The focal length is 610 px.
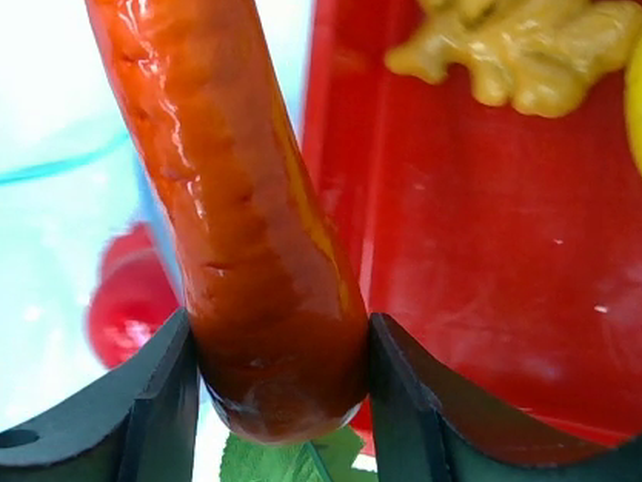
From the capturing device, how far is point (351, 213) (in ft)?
1.177

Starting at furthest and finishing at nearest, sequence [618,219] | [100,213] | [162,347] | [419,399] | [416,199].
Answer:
[100,213] > [416,199] > [618,219] > [162,347] > [419,399]

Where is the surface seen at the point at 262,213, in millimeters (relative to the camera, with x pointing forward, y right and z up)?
(114, -11, 5)

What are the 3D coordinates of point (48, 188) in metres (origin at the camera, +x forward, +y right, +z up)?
(0.496, -0.229, 0.044)

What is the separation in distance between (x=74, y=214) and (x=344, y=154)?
26.0 centimetres

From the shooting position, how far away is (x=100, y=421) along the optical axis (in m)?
0.079

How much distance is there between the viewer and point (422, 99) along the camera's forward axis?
367mm

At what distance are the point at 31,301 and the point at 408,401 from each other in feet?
1.600

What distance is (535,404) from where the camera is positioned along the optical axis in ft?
1.135

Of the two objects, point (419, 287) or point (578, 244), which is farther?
point (419, 287)

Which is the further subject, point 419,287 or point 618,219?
point 419,287

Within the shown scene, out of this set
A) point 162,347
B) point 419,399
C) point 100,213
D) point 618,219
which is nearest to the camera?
point 419,399

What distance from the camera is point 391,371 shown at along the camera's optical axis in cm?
10.7

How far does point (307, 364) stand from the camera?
12.8 centimetres

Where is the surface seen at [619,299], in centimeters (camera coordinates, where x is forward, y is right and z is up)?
(32.9, 16.0, -3.1)

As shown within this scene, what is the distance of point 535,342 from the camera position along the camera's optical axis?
345 mm

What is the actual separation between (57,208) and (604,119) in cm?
40.6

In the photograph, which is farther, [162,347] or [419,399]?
[162,347]

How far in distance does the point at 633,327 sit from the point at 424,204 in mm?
131

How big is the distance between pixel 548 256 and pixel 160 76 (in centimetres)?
28.7

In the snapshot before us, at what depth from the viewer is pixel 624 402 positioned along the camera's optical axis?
329 millimetres

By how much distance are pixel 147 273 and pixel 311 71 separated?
5.59 inches

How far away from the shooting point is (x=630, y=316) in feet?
1.071
